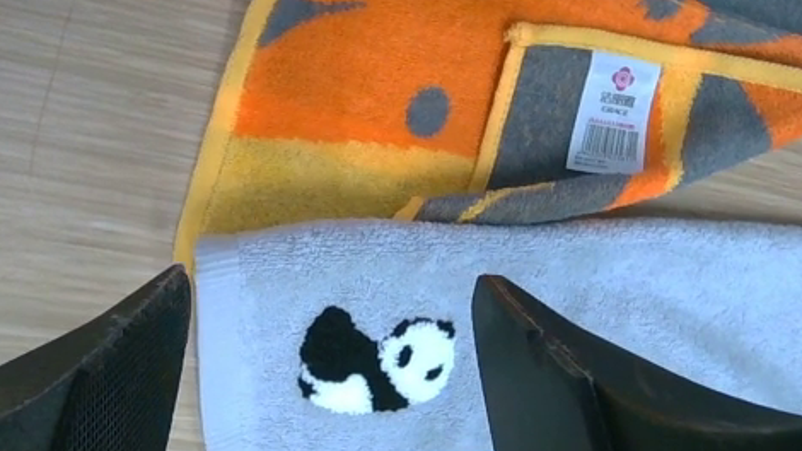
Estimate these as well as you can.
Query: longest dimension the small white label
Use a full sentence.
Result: Taking its longest dimension, the small white label measures about 4.8 centimetres.
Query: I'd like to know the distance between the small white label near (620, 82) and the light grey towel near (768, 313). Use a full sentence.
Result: In the real scene, the small white label near (620, 82) and the light grey towel near (768, 313) are separated by 15.3 centimetres, point to point.
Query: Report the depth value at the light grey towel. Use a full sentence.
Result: As far as I can tell, the light grey towel is 32.8 centimetres from the camera.
